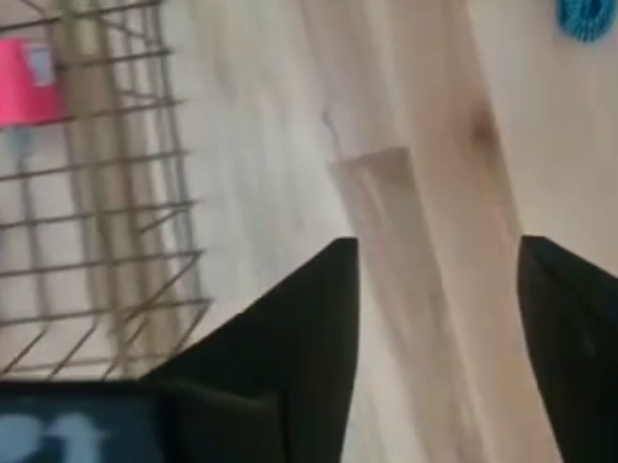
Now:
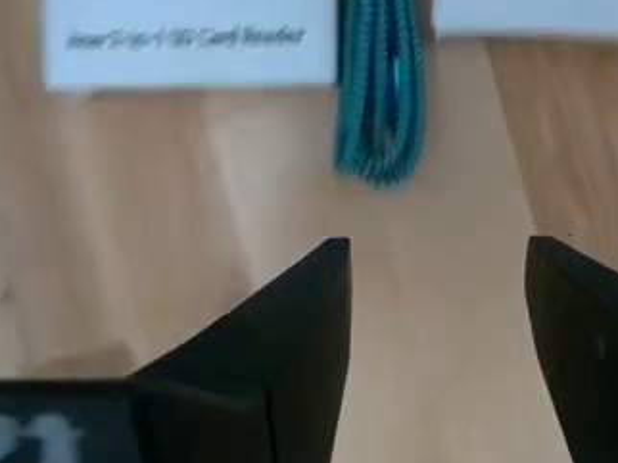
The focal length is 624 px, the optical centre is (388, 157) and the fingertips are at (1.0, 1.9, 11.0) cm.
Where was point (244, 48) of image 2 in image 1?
out of view
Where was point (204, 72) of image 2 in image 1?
out of view
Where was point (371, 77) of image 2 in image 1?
out of view
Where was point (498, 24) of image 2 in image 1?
out of view
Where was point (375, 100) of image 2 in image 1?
out of view
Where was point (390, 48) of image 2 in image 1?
out of view
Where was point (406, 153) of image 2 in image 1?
[603, 22]
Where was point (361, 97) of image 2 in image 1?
out of view
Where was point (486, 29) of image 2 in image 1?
out of view
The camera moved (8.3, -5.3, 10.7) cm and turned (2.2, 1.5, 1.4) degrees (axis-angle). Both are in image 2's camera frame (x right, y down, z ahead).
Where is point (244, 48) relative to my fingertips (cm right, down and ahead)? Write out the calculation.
Same point in image 1: out of view, so can't triangulate
Depth by eye ≈ 17.3 cm
Right of the camera = (x - centre x) * depth / focal length = (244 - 388) * 17.3 / 624 = -4.0 cm
Down from the camera = (y - centre y) * depth / focal length = (48 - 157) * 17.3 / 624 = -3.0 cm
From the fingertips = (right, down, depth) - fingertips = (-4.0, -3.0, 17.3) - (1.0, 1.9, 11.0) = (-5.0, -4.9, 6.3) cm
Between the fingers? no
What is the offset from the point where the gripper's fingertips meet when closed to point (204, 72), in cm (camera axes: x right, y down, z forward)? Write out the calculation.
Same point in image 1: out of view, so can't triangulate
Depth by eye ≈ 17.4 cm
Right of the camera = (x - centre x) * depth / focal length = (204 - 388) * 17.4 / 624 = -5.1 cm
Down from the camera = (y - centre y) * depth / focal length = (72 - 157) * 17.4 / 624 = -2.4 cm
From the fingertips = (right, down, depth) - fingertips = (-5.1, -2.4, 17.4) - (1.0, 1.9, 11.0) = (-6.1, -4.3, 6.4) cm
Between the fingers? no
